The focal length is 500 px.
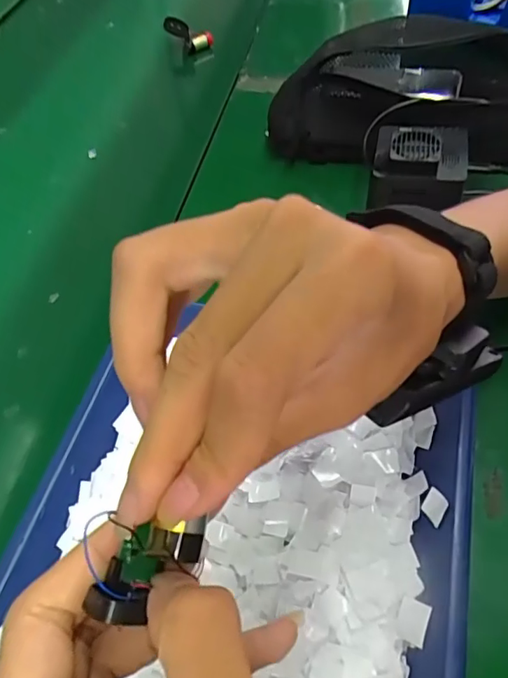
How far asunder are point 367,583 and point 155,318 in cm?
20.9

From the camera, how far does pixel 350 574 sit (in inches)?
10.93

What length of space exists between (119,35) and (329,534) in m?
0.73

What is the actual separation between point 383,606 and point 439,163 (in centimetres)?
33.4

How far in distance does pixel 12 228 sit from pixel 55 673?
1.522ft

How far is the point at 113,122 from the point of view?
30.21 inches

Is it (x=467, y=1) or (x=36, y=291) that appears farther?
(x=467, y=1)

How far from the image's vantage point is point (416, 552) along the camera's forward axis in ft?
0.94

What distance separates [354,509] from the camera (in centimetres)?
30.6

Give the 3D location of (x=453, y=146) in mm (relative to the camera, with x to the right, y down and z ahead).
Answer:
(180, -173, 455)

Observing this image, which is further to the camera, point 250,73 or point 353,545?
point 250,73

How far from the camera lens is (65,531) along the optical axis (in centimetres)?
31.1

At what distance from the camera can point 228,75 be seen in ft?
2.40

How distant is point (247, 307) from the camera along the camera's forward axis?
13.8 cm

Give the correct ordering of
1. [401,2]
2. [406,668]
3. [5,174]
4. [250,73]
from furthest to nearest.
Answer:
1. [401,2]
2. [250,73]
3. [5,174]
4. [406,668]

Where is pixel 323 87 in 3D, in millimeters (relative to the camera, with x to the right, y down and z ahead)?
(68, -245, 492)

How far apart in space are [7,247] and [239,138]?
13.50 inches

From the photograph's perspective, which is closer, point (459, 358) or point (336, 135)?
point (459, 358)

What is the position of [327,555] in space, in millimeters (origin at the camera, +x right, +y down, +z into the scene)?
(42, 125, 290)

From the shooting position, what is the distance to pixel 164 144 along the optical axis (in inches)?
31.59

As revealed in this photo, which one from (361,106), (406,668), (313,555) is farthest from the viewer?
(361,106)

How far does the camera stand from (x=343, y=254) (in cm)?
12.9

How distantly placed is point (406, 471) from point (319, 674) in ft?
0.41
